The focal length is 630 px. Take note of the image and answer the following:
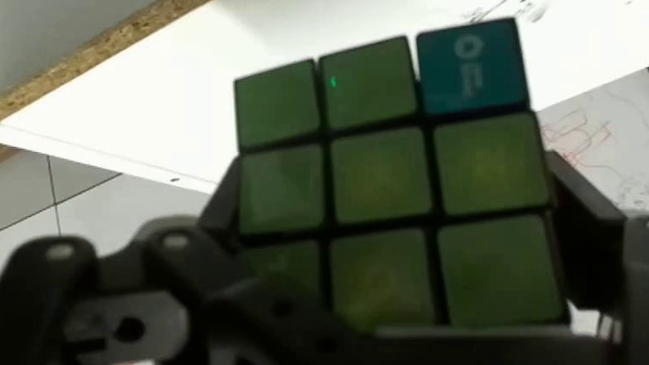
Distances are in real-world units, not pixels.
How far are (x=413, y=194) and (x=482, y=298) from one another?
0.081 feet

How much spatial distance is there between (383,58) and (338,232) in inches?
1.65

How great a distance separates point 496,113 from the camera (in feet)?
0.452

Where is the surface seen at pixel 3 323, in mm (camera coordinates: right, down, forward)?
(-47, 21, 92)

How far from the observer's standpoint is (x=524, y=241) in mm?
126

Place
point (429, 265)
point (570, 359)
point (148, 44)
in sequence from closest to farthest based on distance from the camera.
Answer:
point (570, 359), point (429, 265), point (148, 44)

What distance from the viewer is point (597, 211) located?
0.458ft

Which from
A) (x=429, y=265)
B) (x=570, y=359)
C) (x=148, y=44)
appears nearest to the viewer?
(x=570, y=359)

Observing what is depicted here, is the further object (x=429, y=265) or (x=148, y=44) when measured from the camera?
(x=148, y=44)

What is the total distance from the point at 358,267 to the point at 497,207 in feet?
0.099

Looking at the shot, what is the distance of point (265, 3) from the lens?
25.8cm

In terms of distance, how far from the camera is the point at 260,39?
0.284 meters

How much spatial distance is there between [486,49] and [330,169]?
43 millimetres

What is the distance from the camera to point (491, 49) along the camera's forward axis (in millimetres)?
140

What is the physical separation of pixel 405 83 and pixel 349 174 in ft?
0.080

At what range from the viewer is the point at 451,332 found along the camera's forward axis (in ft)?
0.395

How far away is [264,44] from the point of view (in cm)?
28.8

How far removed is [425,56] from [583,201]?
4.7cm

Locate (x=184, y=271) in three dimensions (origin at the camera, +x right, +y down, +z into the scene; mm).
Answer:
(-24, 15, 108)

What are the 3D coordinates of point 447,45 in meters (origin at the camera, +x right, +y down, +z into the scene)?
(0.027, -0.031, 0.143)

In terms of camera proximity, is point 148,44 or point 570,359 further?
point 148,44

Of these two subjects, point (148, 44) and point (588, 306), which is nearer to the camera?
point (588, 306)

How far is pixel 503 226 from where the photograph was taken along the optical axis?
127mm
